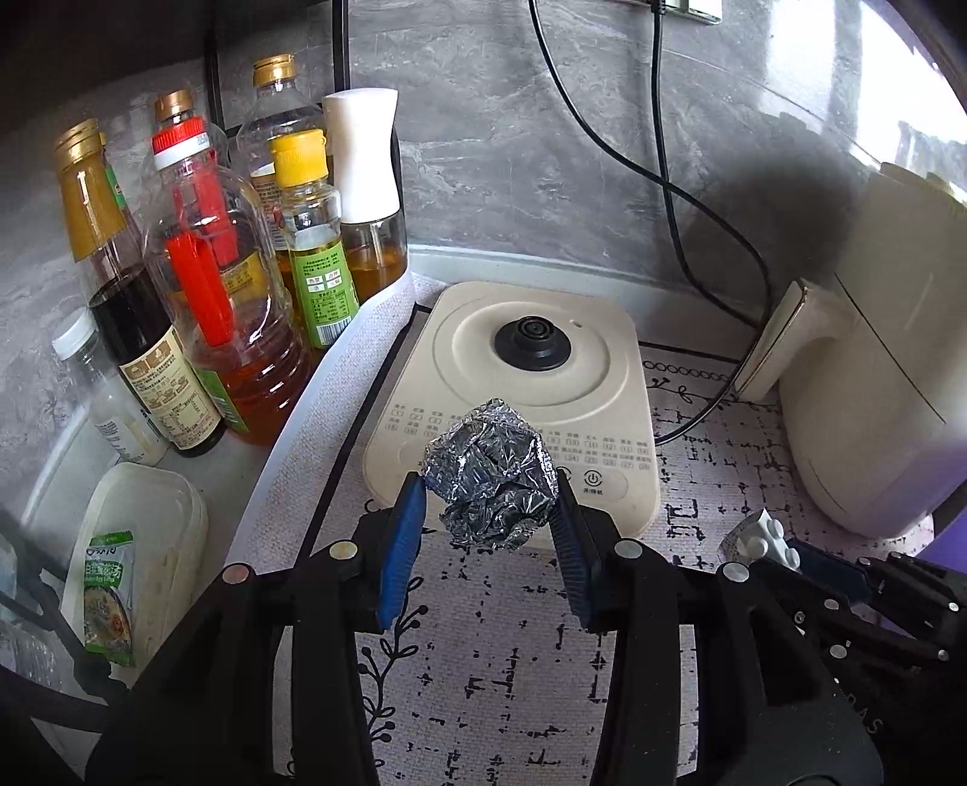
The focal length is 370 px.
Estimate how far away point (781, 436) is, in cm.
24.7
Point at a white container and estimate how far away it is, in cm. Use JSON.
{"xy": [173, 508], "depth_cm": 17.3}
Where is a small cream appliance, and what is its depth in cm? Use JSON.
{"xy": [562, 358], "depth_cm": 26.0}
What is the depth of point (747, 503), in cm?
20.8
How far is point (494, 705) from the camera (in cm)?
13.3
